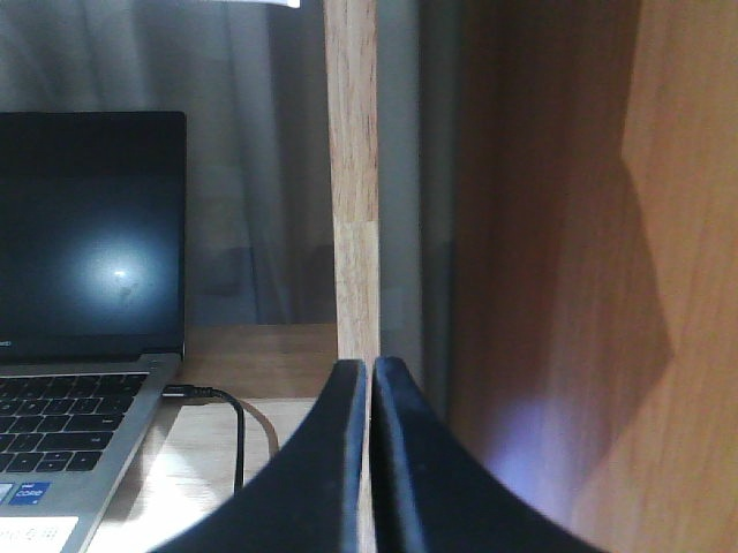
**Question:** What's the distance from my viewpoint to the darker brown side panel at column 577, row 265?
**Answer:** 40.3 cm

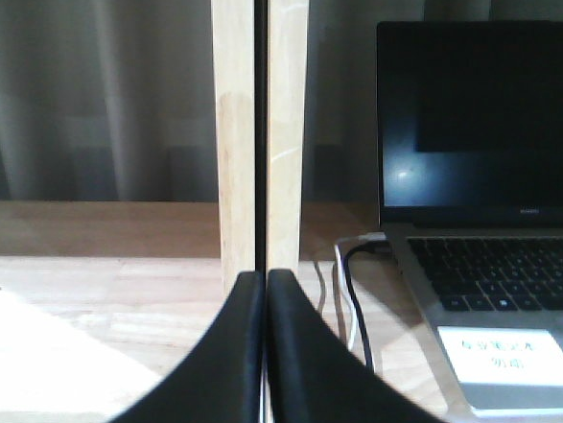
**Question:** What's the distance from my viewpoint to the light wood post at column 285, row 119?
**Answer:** 18.6 cm

